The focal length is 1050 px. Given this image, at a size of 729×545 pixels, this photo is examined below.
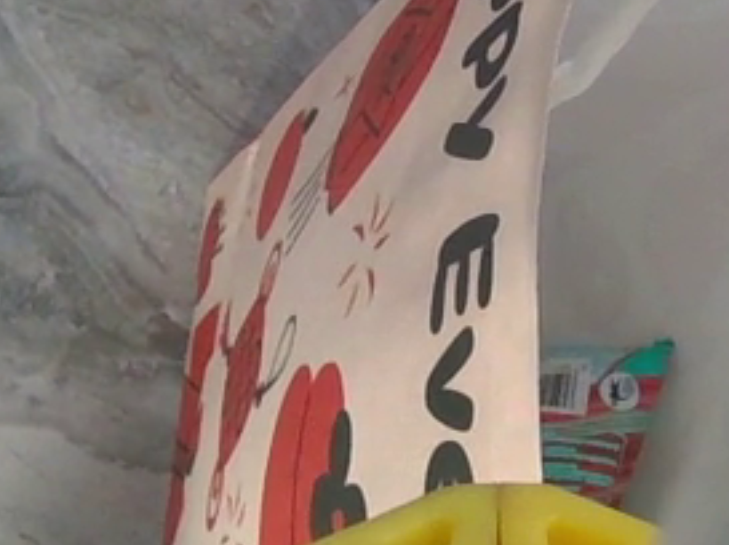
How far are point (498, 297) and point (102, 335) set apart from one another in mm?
261

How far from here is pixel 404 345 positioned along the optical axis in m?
0.139

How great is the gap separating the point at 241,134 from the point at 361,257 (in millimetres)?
234

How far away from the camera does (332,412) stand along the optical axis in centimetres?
15.7

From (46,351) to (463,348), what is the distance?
254mm

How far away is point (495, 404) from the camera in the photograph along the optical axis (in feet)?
0.361

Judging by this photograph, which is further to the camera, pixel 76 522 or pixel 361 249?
pixel 76 522

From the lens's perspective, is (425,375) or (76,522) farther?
(76,522)

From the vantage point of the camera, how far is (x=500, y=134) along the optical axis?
0.128 m

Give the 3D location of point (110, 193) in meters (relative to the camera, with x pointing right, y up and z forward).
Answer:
(-0.086, 0.027, 0.367)

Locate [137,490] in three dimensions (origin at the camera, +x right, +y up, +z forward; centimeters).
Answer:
(-7.1, -6.8, 35.1)

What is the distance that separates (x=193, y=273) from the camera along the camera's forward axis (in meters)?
0.373

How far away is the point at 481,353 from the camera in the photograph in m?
0.116

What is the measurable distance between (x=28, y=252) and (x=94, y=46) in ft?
0.255

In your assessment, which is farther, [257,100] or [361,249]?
[257,100]

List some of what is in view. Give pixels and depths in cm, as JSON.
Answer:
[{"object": "paper bag", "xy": [412, 172], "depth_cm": 15.6}]

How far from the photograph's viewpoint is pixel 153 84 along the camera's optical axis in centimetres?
38.2

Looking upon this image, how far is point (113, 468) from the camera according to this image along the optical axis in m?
0.349
